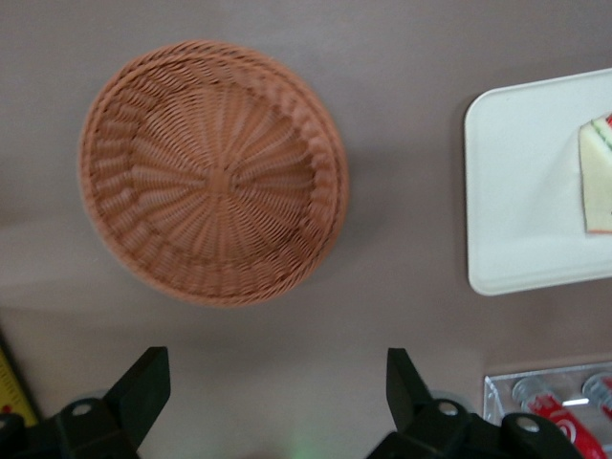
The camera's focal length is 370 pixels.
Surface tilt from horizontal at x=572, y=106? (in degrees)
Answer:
0
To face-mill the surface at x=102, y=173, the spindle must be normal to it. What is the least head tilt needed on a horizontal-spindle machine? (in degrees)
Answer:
32
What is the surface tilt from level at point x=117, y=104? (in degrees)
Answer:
59
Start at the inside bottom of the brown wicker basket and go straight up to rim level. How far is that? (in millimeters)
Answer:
47
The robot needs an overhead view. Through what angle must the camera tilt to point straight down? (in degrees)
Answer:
20
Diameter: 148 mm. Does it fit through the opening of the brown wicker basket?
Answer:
Yes
